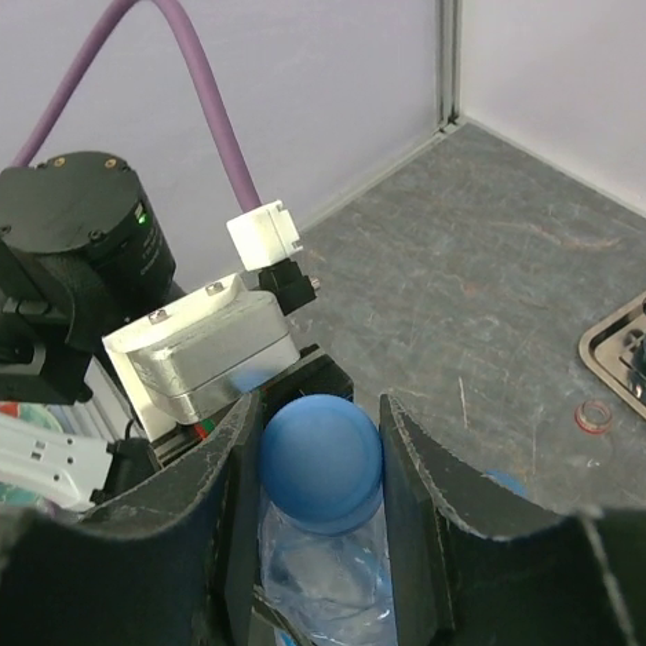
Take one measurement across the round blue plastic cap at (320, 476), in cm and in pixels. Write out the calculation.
Real size: about 3.3 cm
Edges: (320, 396), (320, 533)
Apparent size = 533 - 396 = 137 px
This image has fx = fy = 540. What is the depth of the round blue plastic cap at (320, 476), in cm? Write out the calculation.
Distance from the camera = focal length * real size / apparent size = 540 * 3.3 / 137 = 13.0 cm
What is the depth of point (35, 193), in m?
0.210
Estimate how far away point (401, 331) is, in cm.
72.4
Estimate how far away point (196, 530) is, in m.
0.069
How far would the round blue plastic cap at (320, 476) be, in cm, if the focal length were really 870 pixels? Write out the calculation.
Distance from the camera = focal length * real size / apparent size = 870 * 3.3 / 137 = 21.0 cm
